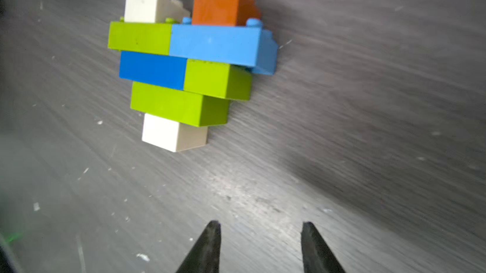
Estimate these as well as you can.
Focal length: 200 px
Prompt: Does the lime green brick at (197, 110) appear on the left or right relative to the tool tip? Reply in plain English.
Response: With the gripper as reference, the lime green brick at (197, 110) sits to the left.

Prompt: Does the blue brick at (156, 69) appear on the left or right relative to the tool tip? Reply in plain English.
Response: With the gripper as reference, the blue brick at (156, 69) sits to the left.

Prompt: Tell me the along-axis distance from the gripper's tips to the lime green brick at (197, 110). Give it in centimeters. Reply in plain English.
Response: The fingertips would draw even with the lime green brick at (197, 110) after a forward move of 5.0 cm.

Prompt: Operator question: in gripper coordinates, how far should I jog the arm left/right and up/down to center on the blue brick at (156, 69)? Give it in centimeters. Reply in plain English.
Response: To center the blue brick at (156, 69) on the tool axis, the gripper moves 8.1 cm to the left and 5.6 cm up.

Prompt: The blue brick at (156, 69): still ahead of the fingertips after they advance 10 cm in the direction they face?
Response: No.

